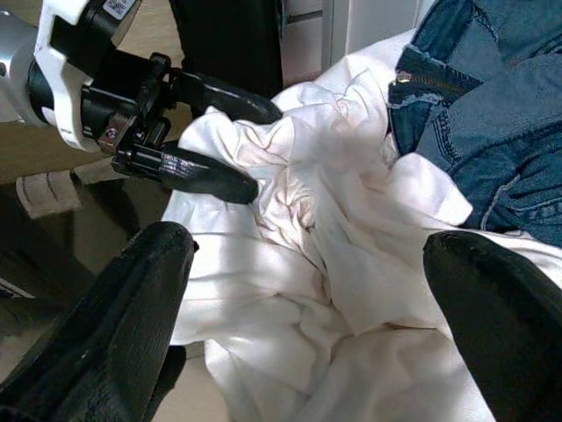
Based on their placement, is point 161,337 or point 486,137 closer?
point 161,337

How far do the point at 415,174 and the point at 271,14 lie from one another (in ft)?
1.19

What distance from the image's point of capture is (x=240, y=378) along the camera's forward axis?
0.17 meters

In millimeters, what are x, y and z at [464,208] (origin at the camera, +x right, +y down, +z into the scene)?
(115, 1, 220)

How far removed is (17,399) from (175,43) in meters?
0.47

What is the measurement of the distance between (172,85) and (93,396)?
21.4 centimetres

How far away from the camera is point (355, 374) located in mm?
165

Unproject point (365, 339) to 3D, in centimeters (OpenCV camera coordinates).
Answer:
(4.1, 6.4, 17.1)

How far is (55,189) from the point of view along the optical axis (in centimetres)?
54.3

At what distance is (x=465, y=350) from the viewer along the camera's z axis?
0.08 meters

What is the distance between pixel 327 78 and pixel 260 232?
0.469 feet

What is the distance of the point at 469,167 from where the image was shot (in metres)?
0.24

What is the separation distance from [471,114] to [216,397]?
25.1 cm

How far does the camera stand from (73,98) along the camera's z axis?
0.624ft

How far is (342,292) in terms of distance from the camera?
6.83 inches

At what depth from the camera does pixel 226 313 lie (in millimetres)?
169

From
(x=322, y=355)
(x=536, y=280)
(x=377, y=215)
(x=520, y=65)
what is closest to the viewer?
(x=536, y=280)

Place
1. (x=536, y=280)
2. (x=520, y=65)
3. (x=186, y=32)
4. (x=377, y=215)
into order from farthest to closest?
1. (x=186, y=32)
2. (x=520, y=65)
3. (x=377, y=215)
4. (x=536, y=280)

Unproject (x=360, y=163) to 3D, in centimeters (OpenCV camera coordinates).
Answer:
(5.0, -2.8, 22.4)

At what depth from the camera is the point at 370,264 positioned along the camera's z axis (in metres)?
0.19

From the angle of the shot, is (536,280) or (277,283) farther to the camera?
(277,283)

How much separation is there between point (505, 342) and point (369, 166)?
6.50 inches

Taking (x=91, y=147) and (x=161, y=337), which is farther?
(x=91, y=147)
